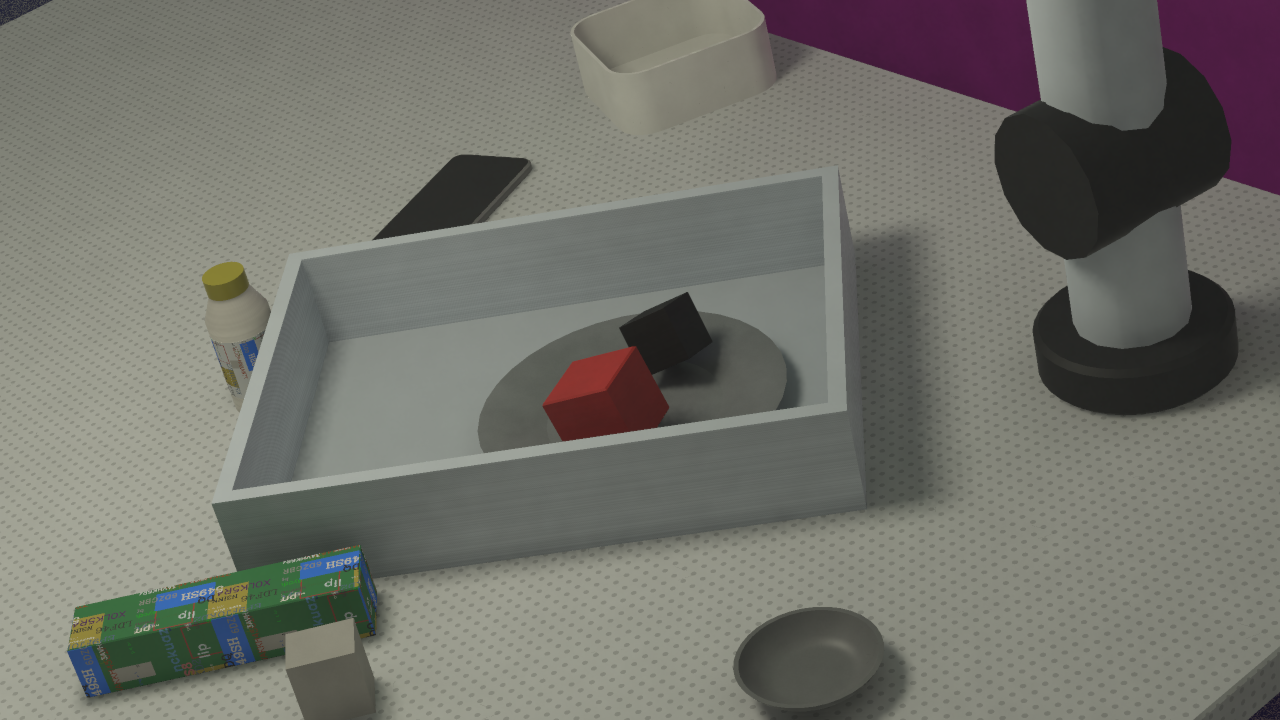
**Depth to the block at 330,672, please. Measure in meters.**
~1.48 metres

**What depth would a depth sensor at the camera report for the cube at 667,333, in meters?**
~1.68 metres

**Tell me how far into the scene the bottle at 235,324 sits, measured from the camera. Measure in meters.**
~1.76 metres

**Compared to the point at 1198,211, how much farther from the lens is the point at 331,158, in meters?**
~0.35 metres

